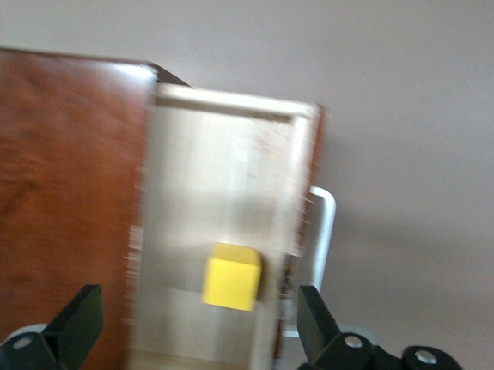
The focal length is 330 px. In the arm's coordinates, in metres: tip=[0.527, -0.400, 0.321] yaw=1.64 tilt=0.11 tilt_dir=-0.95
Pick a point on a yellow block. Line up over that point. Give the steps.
Yellow block: at (233, 273)
Where the gripper would land: (231, 195)
Gap right in the image: about 0.004 m
Gap up in the image: about -0.069 m
Image right, in the arm's axes = (cos(yaw), sin(yaw)) = (cos(1.64), sin(1.64)) = (-0.069, 0.998)
Image up, in the arm's axes = (-sin(yaw), cos(yaw)) = (-0.998, -0.069)
Move = gap right * image right + gap up * image up = 0.004 * (-0.069, 0.998) + (-0.069) * (-0.998, -0.069) = (0.069, 0.009) m
Goal = tip + move = (0.527, -0.400) + (0.069, 0.009) = (0.596, -0.391) m
Length of the move = sqrt(0.069^2 + 0.009^2) = 0.070 m
Lined up already (within 0.02 m)? 0.070 >= 0.02, so no
